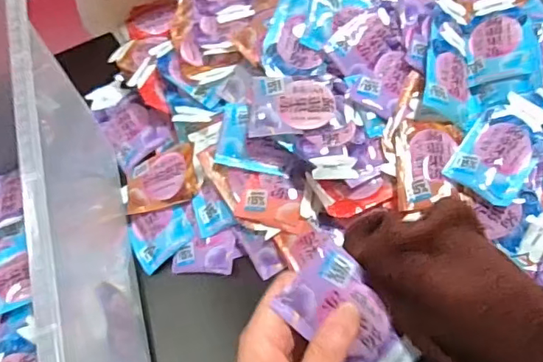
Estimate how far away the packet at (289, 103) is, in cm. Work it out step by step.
Edges: (249, 104), (341, 104)
True span ≈ 6.3 cm
Span in pixels = 341 − 249 = 92 px
Focal length ≈ 510 px
Distance from the camera = focal length × true span ÷ span in pixels = 510 × 6.3 ÷ 92 = 34.9 cm
